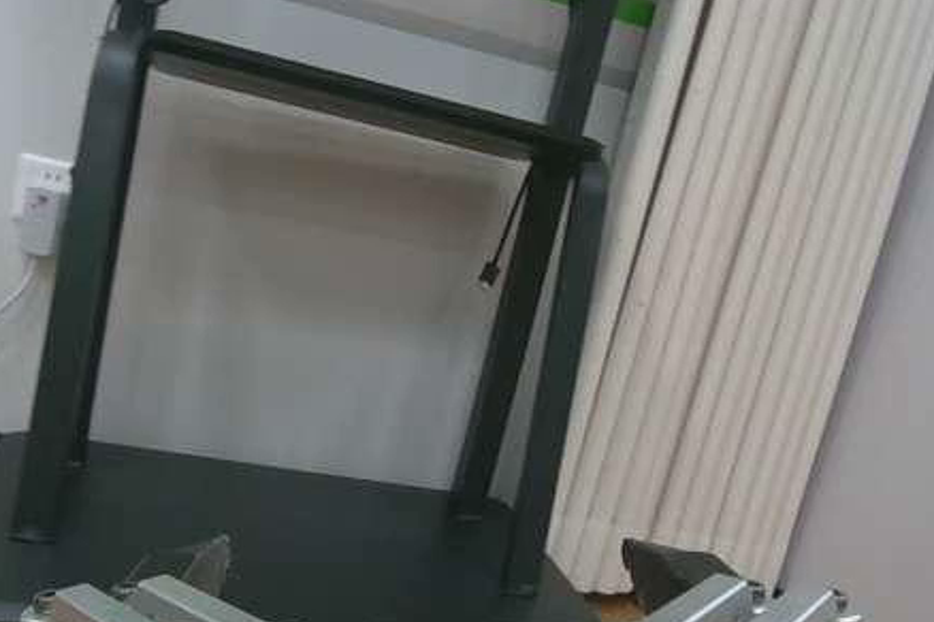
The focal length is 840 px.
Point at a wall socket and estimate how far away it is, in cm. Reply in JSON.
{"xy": [43, 182], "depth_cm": 105.0}
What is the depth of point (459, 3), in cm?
108.5
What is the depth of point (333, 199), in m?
1.120
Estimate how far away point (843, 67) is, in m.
1.034
